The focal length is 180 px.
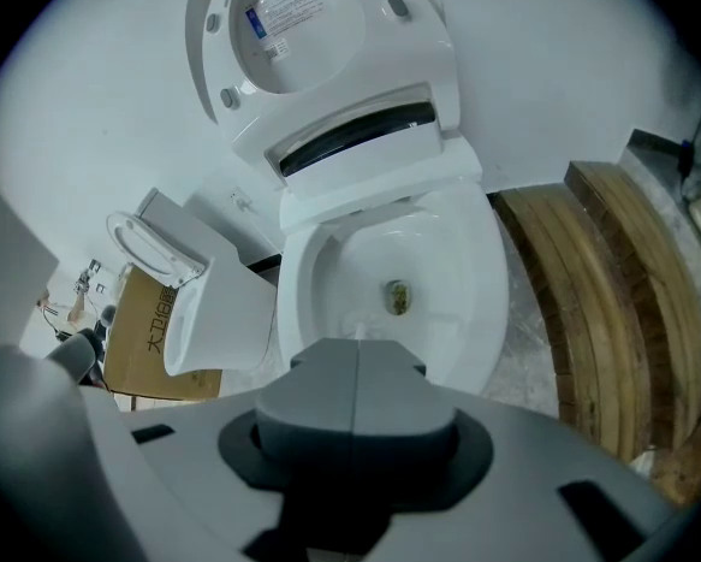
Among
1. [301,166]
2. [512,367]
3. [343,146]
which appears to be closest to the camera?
[343,146]

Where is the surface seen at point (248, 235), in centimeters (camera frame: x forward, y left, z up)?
(79.6, 48.7, 22.1)

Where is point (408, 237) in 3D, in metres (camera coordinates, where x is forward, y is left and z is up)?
(0.414, -0.136, 0.104)

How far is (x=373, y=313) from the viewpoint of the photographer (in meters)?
0.44

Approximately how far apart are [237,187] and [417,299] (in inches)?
28.05

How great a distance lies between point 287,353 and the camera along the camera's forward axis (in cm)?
26.3

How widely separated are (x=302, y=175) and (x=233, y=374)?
3.440 ft

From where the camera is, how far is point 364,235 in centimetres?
44.9

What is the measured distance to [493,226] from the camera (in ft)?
0.70

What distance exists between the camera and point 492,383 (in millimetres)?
410

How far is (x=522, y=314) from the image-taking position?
44.2 centimetres

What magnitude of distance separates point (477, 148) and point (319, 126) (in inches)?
19.77

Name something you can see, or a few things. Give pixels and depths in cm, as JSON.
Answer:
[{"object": "bowl", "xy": [477, 297], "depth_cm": 19.1}]

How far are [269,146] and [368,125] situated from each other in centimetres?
17.7

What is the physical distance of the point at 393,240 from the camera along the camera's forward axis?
43.4cm

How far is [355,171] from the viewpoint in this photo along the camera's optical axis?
0.971ft

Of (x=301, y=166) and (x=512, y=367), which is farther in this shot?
(x=512, y=367)

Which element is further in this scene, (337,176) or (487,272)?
(337,176)
